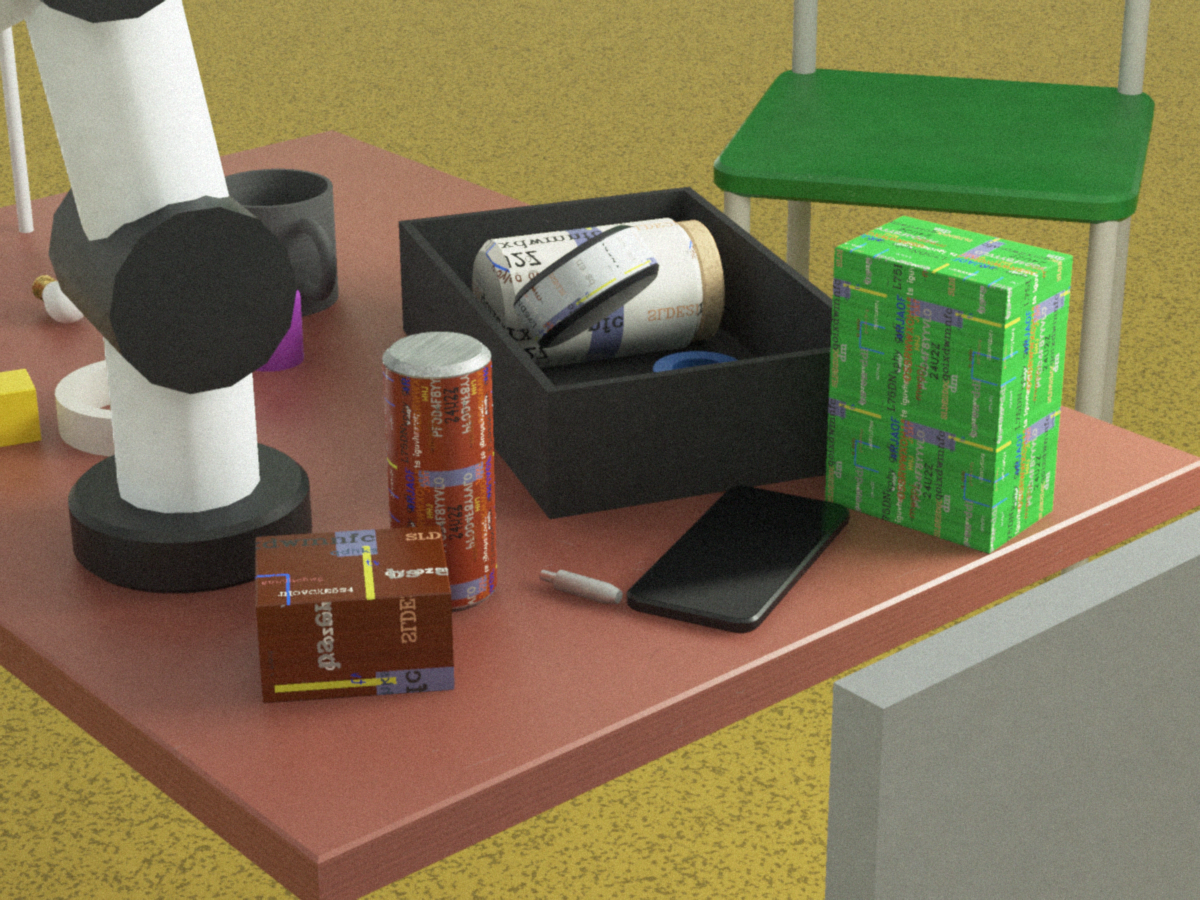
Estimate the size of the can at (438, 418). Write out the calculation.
Real span ~ 11.2 cm
Opposite edges: (435, 332), (445, 557)
Apparent span = sqrt((445 - 435)**2 + (557 - 332)**2) = 225 px
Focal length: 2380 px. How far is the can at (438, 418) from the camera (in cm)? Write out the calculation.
Depth = focal length * real span / apparent span = 2380 * 11.2 / 225 = 118.5 cm
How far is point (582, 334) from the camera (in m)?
1.449
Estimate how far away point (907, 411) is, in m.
1.256
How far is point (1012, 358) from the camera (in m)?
1.215
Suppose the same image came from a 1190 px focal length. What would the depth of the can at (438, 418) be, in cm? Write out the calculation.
Depth = focal length * real span / apparent span = 1190 * 11.2 / 225 = 59.2 cm
